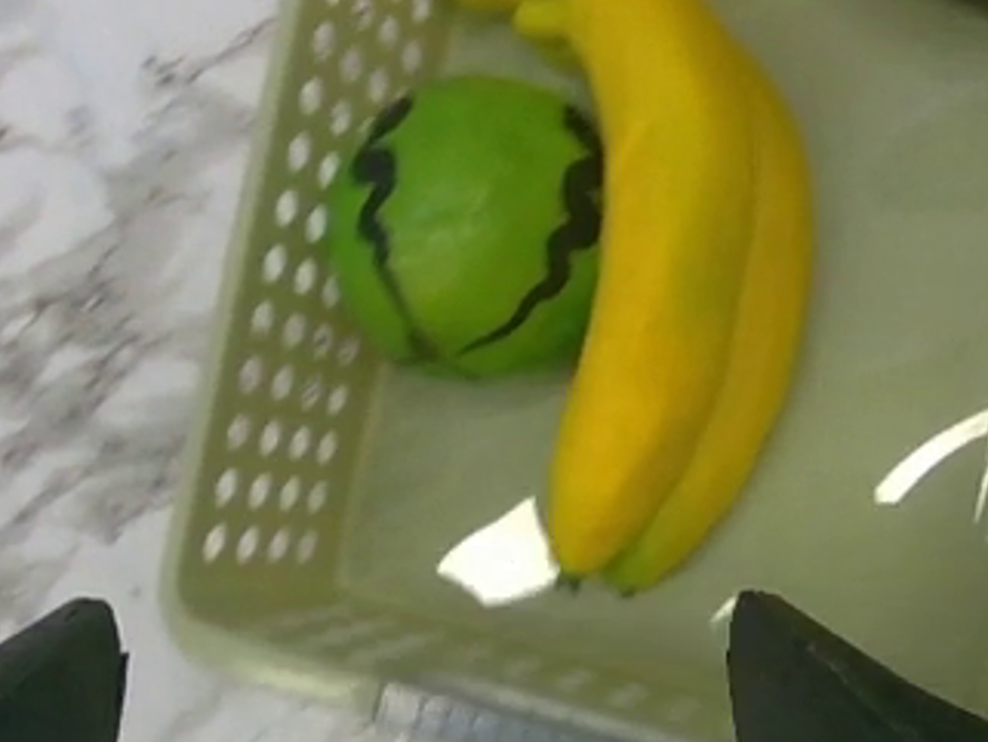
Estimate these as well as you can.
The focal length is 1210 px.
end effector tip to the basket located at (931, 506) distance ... 0.22 m
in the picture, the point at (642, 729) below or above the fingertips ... below
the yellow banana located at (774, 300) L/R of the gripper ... right
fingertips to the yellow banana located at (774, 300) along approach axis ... 0.15 m
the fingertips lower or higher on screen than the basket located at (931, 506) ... lower
